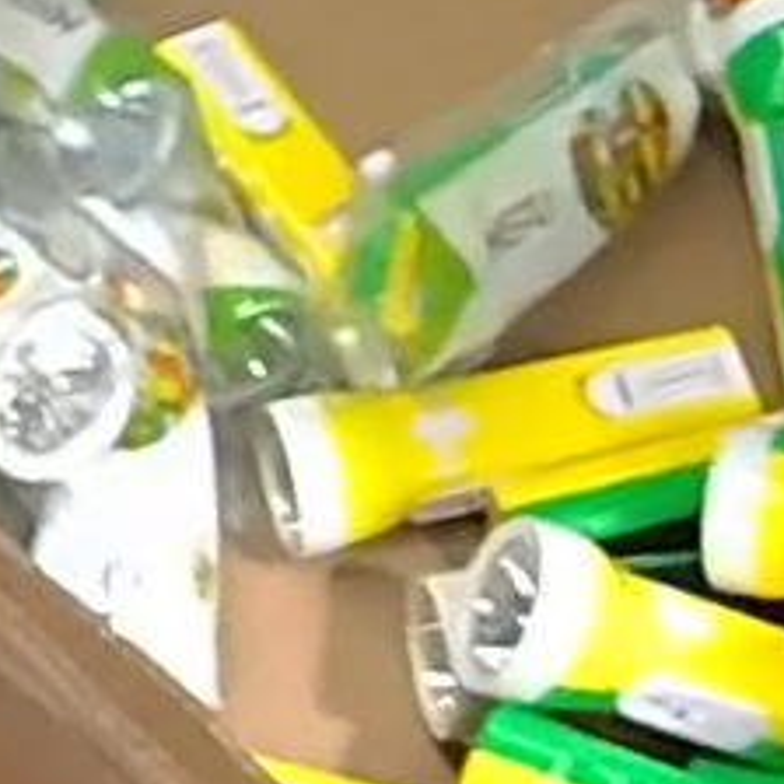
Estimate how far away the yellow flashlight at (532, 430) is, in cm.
68.3
